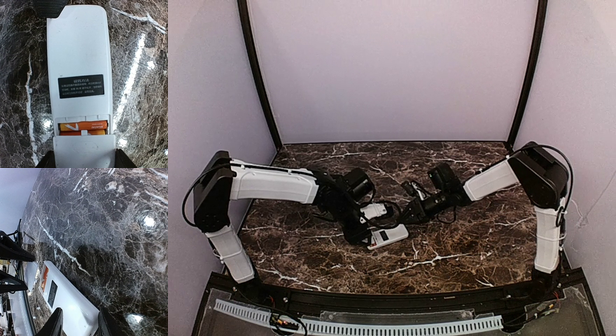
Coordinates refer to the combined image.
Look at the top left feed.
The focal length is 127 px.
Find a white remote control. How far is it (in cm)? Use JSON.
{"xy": [78, 48], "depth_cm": 9.9}
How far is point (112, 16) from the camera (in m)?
0.114
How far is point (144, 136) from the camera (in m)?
0.130
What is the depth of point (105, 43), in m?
0.099
